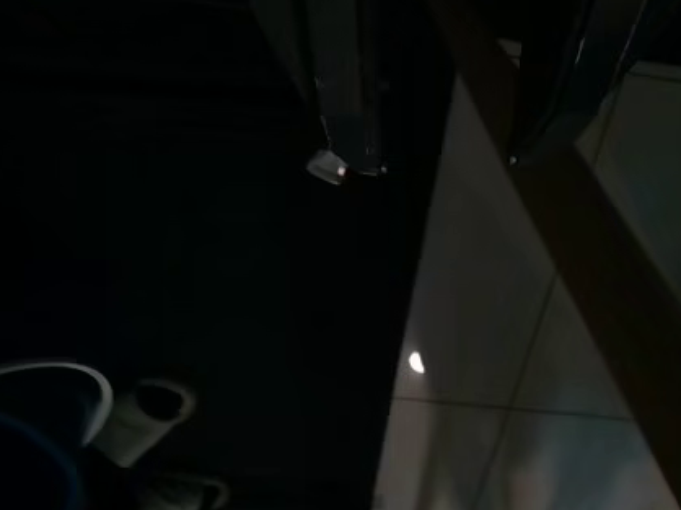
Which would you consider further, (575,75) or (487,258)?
(487,258)

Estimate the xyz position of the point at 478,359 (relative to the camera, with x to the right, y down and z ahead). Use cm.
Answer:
(21.0, 15.9, 98.4)

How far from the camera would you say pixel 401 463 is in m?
1.128

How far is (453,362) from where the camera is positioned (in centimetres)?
99.0

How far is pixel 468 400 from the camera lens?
1034mm

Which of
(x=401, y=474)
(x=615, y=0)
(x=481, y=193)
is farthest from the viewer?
(x=401, y=474)

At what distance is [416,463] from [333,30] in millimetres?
1126

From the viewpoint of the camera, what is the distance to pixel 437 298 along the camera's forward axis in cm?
92.3

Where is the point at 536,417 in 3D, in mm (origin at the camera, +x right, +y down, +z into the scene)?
(322, 268, 1052)

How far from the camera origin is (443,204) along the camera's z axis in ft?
2.746

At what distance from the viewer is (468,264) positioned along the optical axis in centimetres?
88.9

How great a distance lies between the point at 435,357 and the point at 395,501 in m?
0.356

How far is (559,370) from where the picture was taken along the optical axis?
3.254 ft

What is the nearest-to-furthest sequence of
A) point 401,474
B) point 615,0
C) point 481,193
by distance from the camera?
point 615,0 → point 481,193 → point 401,474

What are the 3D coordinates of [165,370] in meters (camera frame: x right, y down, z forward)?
(-0.266, 0.176, 1.018)

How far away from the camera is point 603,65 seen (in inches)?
3.14

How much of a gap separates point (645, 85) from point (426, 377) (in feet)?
1.727

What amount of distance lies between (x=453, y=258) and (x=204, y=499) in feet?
2.155

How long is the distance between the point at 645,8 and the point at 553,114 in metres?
0.021

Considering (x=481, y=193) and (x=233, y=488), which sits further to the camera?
(x=233, y=488)

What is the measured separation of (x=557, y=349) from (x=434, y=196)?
1.087 feet

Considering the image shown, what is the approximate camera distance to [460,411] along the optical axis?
1.049 meters
